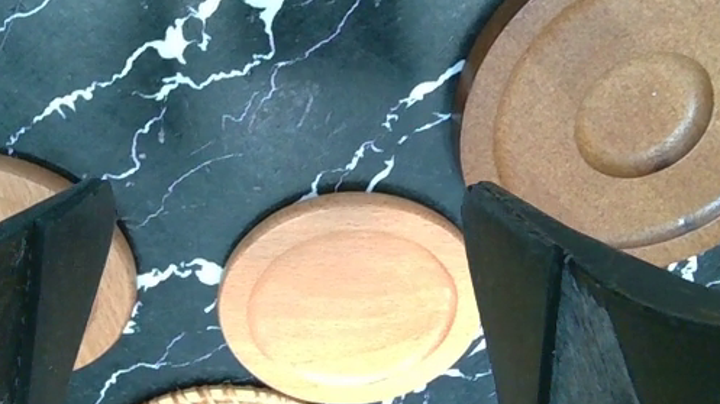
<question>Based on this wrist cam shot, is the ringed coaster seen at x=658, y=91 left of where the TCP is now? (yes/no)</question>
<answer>no</answer>
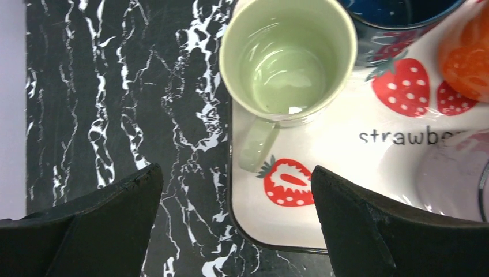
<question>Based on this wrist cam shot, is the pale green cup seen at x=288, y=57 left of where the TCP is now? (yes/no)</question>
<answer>no</answer>
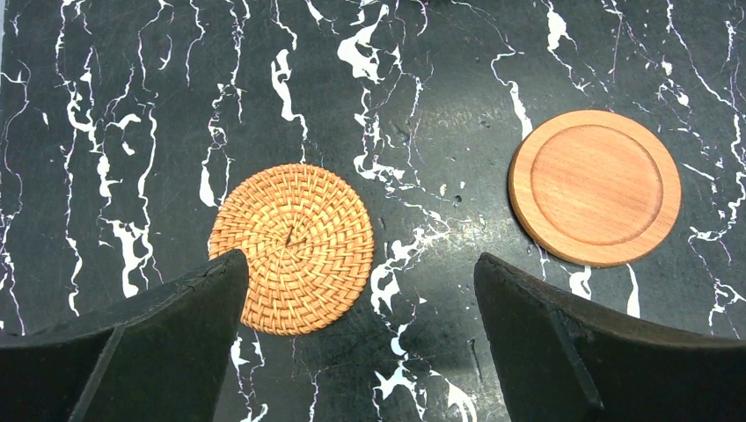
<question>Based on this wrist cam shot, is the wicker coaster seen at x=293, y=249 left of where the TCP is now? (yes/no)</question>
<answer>yes</answer>
